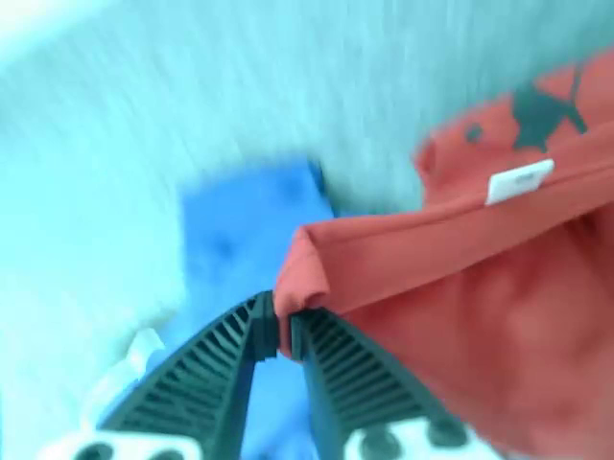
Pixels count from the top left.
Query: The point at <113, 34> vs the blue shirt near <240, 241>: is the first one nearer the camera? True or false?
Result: False
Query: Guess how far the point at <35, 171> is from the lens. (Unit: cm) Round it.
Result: Roughly 39 cm from the viewpoint.
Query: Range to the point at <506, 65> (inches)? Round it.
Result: About 11 in.
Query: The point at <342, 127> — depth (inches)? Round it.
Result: The point at <342, 127> sits about 12 in away.
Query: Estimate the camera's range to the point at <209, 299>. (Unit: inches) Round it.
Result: The camera is 11 in from the point at <209, 299>.
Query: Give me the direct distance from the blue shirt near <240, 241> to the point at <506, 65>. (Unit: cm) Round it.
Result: Estimated: 20 cm.
